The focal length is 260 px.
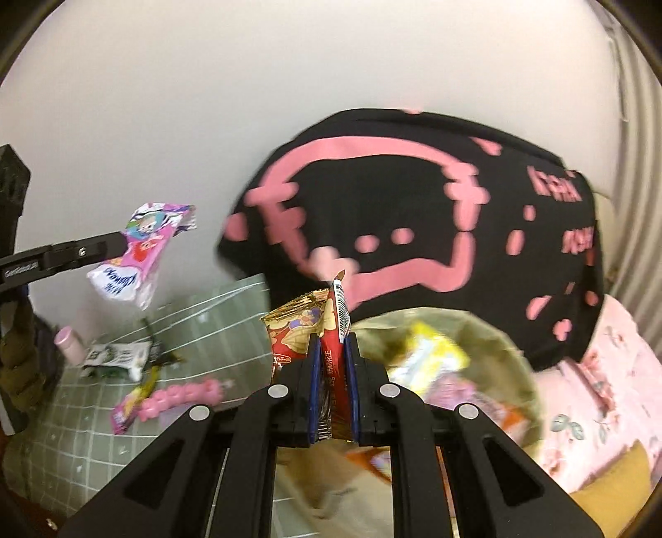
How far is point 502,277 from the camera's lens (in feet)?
1.113

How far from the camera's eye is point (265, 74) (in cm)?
24.9

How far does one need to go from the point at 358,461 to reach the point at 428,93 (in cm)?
47.9

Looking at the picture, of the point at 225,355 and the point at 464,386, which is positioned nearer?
the point at 464,386

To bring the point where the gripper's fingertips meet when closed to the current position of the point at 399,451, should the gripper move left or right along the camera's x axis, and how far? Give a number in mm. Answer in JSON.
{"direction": "right", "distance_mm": 17}

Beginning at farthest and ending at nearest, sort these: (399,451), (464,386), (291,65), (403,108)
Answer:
1. (403,108)
2. (291,65)
3. (464,386)
4. (399,451)

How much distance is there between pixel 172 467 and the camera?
4.7cm

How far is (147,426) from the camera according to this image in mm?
247

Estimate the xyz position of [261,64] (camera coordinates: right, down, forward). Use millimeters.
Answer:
(-92, -279, 239)

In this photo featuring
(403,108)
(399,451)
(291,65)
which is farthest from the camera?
(403,108)

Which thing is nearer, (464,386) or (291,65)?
(464,386)

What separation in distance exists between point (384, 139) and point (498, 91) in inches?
13.37

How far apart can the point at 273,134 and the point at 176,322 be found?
31.1 centimetres

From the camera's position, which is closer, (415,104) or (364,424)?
(364,424)

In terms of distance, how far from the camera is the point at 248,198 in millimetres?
302

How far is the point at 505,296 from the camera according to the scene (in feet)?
1.192

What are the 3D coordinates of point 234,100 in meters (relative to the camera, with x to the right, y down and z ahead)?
(-0.126, -0.231, 0.257)

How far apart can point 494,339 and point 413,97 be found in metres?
0.361

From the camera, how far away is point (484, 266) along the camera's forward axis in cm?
31.4

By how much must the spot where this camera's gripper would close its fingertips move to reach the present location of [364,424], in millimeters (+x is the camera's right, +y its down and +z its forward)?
(9, 8, -61)

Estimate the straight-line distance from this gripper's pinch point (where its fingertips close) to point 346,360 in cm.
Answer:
2.6

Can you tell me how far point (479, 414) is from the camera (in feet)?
0.202

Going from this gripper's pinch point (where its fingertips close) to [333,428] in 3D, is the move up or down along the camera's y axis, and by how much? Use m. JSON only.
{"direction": "down", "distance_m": 0.030}

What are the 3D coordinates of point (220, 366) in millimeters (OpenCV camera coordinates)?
(-155, 124, 320)

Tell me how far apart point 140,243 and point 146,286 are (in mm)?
41

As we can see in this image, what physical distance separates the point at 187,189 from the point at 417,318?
13.12 inches

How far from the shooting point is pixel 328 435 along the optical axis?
9.8 centimetres
